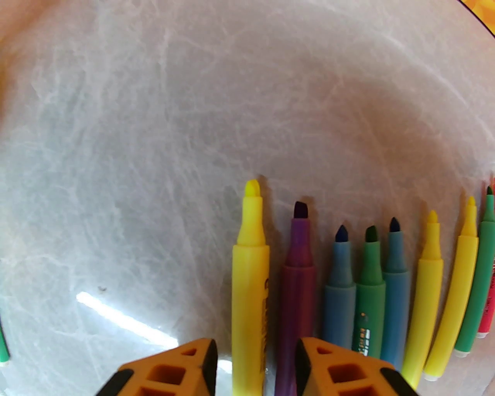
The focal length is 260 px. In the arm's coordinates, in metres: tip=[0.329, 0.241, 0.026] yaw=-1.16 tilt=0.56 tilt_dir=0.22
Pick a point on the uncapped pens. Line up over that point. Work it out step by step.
Uncapped pens: at (371, 289)
Spot straight below the gripper: (253, 334)
Gap right in the picture ≈ 0.052 m
Gap up in the picture ≈ 0.015 m
Picture right, in the arm's axes = (cos(yaw), sin(yaw)) = (cos(-1.16), sin(-1.16)) = (0.399, -0.917)
Picture up, in the arm's axes = (-sin(yaw), cos(yaw)) = (0.917, 0.399)
Move = gap right · picture right + gap up · picture up = 0.052 · (0.399, -0.917) + 0.015 · (0.917, 0.399) = (0.035, -0.042) m
Target = tip + move = (0.329, 0.241) + (0.035, -0.042) = (0.364, 0.199) m
Length of the move = √(0.035² + (-0.042)²) = 0.055 m
Lined up before moving (within 0.02 m)? 0.055 ≥ 0.02, so no
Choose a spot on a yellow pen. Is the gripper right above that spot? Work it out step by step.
Yellow pen: at (250, 270)
Spot straight below the gripper: (253, 334)
Gap right in the picture ≈ -0.001 m
Gap up in the picture ≈ 0.027 m
Picture right, in the arm's axes = (cos(yaw), sin(yaw)) = (cos(-1.16), sin(-1.16)) = (0.399, -0.917)
Picture up, in the arm's axes = (-sin(yaw), cos(yaw)) = (0.917, 0.399)
Move = gap right · picture right + gap up · picture up = -0.001 · (0.399, -0.917) + 0.027 · (0.917, 0.399) = (0.024, 0.012) m
Target = tip + move = (0.329, 0.241) + (0.024, 0.012) = (0.353, 0.253) m
Length of the move = √(0.024² + 0.012²) = 0.027 m
Lined up (within 0.02 m)? 0.027 ≥ 0.02, so no
